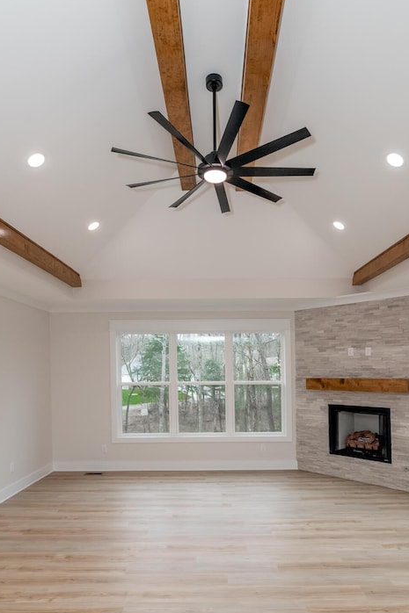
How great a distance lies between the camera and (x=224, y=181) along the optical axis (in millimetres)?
3296

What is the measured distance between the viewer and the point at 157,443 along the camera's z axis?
728cm

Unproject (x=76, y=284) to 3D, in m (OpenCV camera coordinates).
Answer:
(-1.63, -0.27, 6.45)

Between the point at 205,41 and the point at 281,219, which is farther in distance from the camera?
the point at 281,219

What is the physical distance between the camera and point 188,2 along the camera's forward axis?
297 centimetres

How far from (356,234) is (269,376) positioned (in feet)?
9.08

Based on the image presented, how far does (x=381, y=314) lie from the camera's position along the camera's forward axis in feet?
20.9

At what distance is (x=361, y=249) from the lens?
226 inches

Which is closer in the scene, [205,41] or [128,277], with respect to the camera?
[205,41]

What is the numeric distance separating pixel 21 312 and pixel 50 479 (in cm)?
232

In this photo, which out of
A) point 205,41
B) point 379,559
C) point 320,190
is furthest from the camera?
point 320,190

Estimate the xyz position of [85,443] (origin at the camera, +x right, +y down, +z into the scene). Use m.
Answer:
(-1.74, 2.02, 7.33)

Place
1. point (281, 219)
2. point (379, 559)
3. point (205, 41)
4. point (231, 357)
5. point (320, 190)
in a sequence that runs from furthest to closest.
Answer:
point (231, 357) > point (281, 219) > point (320, 190) > point (379, 559) > point (205, 41)

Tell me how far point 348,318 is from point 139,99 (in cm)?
413

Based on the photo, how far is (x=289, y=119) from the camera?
402 centimetres

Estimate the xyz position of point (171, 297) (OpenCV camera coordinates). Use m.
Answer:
(-0.42, -0.11, 6.59)

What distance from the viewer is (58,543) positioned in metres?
4.39

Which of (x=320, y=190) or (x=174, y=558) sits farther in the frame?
(x=320, y=190)

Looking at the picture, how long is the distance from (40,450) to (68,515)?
76.5 inches

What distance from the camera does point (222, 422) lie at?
7376mm

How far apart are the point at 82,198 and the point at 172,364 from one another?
3.36 metres

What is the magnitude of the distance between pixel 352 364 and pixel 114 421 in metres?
3.47

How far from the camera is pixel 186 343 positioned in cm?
750
